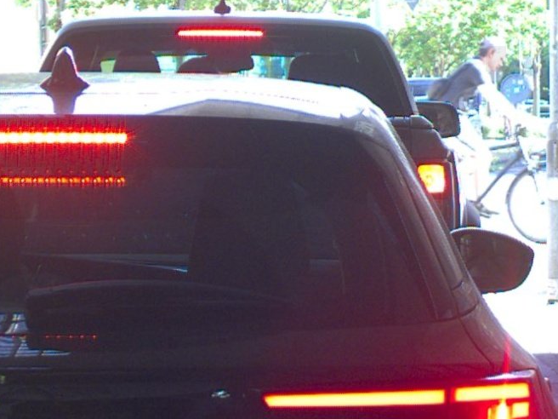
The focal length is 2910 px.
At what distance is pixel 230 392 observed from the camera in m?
4.37

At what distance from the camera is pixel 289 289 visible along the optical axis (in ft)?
14.8

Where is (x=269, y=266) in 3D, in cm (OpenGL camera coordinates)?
(-2, -9, -460)

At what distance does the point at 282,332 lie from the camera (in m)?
4.41

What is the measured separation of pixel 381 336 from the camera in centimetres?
449

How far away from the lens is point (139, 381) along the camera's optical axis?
14.4ft

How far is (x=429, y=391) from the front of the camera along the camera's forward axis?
4.42 meters

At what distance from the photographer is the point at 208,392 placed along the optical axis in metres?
4.38

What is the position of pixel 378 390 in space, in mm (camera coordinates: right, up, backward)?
(153, -276, -4488)

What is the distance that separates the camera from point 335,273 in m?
4.67

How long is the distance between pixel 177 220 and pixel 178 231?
29 mm

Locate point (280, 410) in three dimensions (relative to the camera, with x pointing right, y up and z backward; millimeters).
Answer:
(2, -300, -4415)

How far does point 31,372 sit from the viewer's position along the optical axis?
14.2ft
